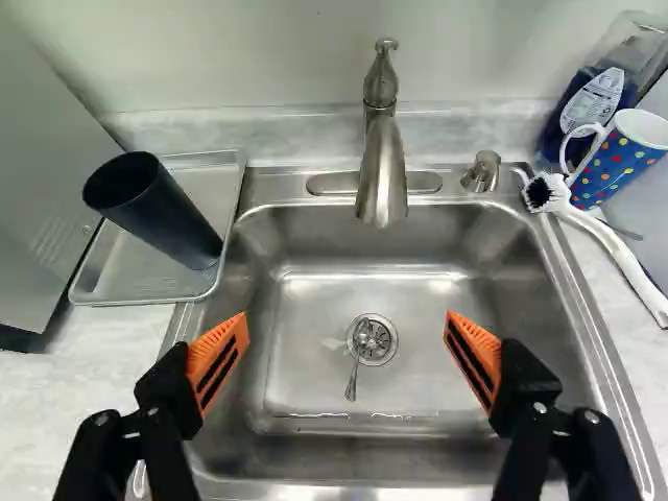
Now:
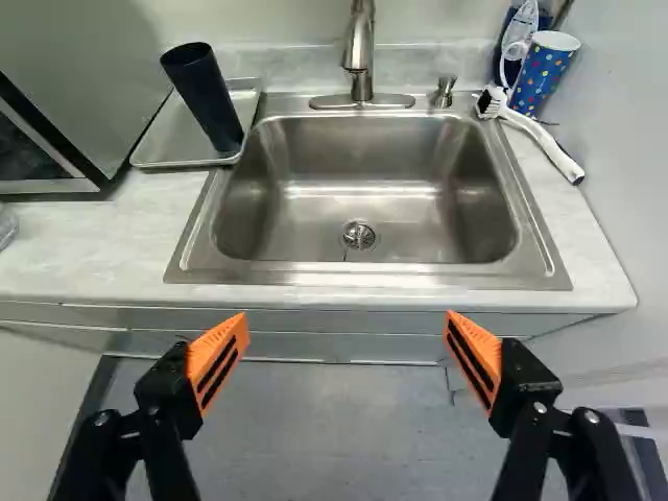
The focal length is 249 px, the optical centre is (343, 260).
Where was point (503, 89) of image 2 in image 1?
[563, 177]
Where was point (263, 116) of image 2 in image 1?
[249, 204]
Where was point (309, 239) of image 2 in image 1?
[311, 345]
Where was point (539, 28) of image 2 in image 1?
[619, 104]
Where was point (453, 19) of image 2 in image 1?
[497, 80]
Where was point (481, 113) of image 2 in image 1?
[533, 206]
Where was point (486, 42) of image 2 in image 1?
[540, 106]
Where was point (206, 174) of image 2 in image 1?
[171, 309]
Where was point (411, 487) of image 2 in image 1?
out of view
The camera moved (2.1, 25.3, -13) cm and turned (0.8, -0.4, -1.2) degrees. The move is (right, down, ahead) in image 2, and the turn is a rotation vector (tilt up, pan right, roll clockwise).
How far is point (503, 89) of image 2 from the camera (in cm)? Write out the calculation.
In image 1: (563, 177)
Lens distortion: small
Without the rotation = (563, 177) rotated by (-0.8, 0.4, 1.2) degrees = (567, 185)
Parallax in y = 185 − 89 = 96 px
Pixels from centre = 185 − 260 = -75 px
Depth = (focal length × move down − pixels from centre × move ahead) / parallax = (249 × 25.3 − (-75) × (-13)) / 96 = (6299.7 − 975) / 96 = 5324.7 / 96 = 55.5 cm
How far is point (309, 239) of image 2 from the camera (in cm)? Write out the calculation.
In image 1: (311, 345)
Lens distortion: small
Without the rotation = (311, 345) rotated by (-0.8, 0.4, 1.2) degrees = (311, 348)
Parallax in y = 348 − 239 = 109 px
Pixels from centre = 348 − 260 = 88 px
Depth = (focal length × move down − pixels from centre × move ahead) / parallax = (249 × 25.3 − 88 × (-13)) / 109 = (6299.7 − (-1144)) / 109 = 7443.7 / 109 = 68.3 cm
